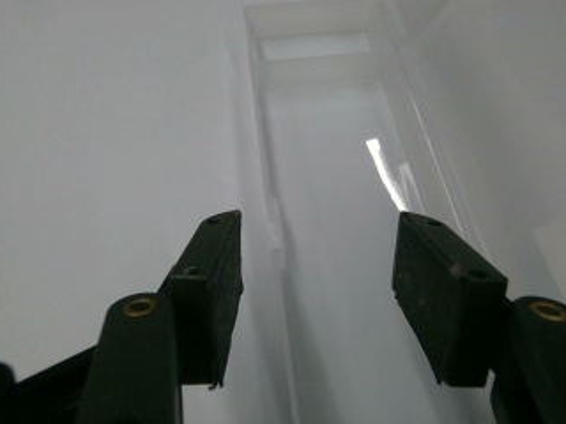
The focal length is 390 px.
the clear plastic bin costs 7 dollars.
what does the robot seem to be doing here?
reaching toward a clear container, maybe to grasp it

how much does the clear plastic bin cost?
it costs 7 dollars.

Does the point at (262,352) or the point at (85,133) sit farther from the camera?
From the camera's viewpoint, the farther of the point at (262,352) and the point at (85,133) is the point at (85,133).

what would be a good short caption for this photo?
black gripper over a clear plastic container

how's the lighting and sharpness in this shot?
dim and a bit soft, with a bright glare

